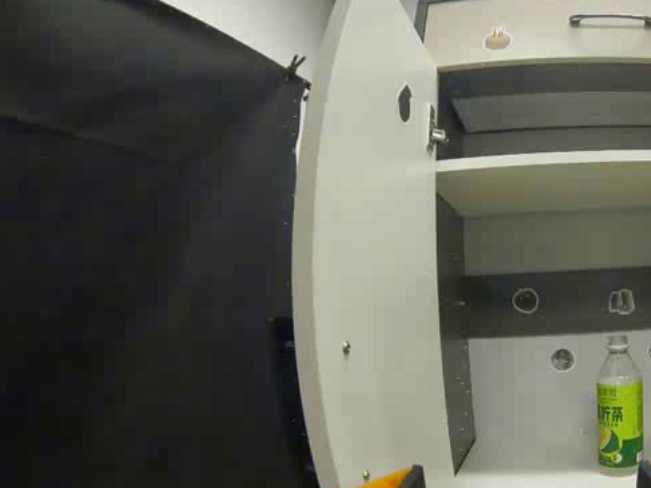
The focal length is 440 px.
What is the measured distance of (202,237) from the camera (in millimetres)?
995

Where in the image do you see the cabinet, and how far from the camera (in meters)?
[604,34], 0.409 meters

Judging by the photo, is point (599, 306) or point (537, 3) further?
point (599, 306)

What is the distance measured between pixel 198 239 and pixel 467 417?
0.71 metres

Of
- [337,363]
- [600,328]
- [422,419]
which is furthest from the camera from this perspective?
[600,328]

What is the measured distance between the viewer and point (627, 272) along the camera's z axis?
1.860ft

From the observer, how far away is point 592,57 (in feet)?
1.36

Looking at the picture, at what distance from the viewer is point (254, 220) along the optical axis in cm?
112.0

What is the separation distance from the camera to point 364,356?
0.918 feet

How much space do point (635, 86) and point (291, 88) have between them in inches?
38.27

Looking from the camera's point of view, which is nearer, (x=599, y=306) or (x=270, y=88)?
(x=599, y=306)

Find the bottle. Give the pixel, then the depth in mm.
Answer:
[620,407], 387 mm

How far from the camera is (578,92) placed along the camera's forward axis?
0.50m

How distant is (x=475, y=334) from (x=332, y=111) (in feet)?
1.79

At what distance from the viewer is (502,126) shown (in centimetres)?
66.7

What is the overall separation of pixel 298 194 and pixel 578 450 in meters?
0.60

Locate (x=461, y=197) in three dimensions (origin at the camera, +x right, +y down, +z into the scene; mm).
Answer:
(187, -74, 586)

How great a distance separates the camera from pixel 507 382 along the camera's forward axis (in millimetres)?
642

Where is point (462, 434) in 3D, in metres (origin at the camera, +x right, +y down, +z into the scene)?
(0.181, 0.321, 0.570)
